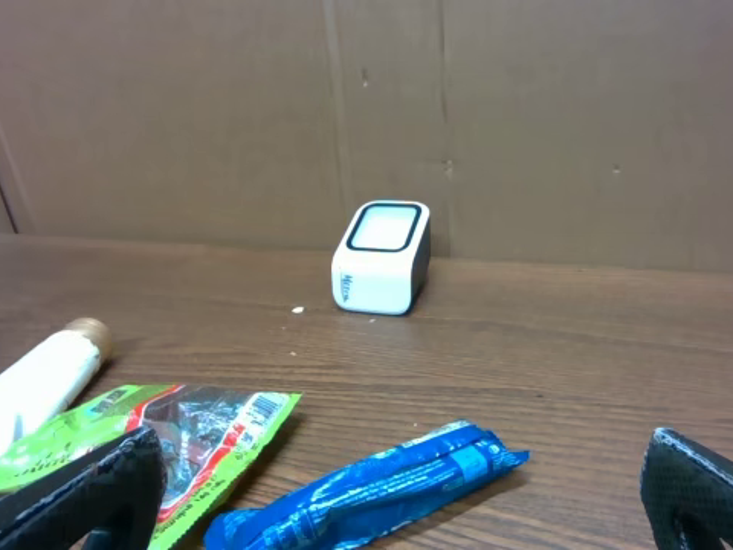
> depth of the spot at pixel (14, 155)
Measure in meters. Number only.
0.909
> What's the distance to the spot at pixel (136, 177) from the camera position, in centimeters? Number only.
82.2
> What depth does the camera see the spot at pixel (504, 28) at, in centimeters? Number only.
52.8
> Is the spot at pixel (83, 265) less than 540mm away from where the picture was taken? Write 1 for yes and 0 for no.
0
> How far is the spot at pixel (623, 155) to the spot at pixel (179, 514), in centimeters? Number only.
53.6
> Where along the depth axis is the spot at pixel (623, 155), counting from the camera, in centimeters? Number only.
53.2
